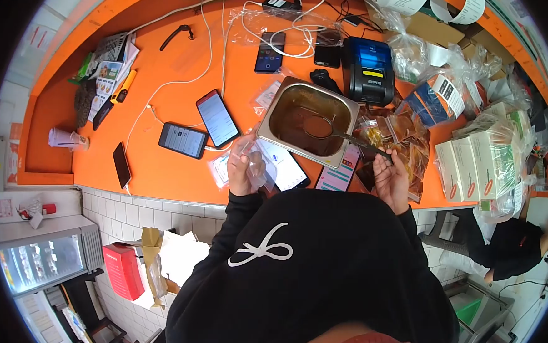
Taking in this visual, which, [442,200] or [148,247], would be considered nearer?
[442,200]

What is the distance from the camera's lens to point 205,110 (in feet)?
1.588

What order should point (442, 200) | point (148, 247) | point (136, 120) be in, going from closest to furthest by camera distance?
point (442, 200) < point (136, 120) < point (148, 247)

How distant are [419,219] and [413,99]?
3.753 ft

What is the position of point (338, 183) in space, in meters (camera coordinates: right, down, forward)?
(0.152, 0.029, 0.436)

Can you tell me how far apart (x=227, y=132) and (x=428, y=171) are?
22.19 inches

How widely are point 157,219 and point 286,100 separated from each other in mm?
1454

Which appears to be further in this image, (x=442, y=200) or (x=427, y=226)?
(x=427, y=226)

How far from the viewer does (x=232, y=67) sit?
0.495m

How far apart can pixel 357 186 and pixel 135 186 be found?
0.644 meters

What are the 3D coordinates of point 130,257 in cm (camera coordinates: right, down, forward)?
(-67.9, 39.4, 64.7)

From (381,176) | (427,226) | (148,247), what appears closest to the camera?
(381,176)

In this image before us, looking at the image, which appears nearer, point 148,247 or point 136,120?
point 136,120

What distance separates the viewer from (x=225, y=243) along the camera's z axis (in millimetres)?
331

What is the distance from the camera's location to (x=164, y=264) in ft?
2.670

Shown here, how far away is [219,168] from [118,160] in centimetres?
41.5

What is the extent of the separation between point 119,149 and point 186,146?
1.023 feet

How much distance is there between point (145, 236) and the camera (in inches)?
30.87

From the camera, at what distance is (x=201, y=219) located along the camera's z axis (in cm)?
130.4

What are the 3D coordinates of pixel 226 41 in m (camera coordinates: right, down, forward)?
(-0.157, -0.414, 0.500)

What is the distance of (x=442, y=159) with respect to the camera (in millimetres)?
380

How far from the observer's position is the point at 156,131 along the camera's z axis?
19.45 inches

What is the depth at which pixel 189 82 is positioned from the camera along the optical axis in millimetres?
494
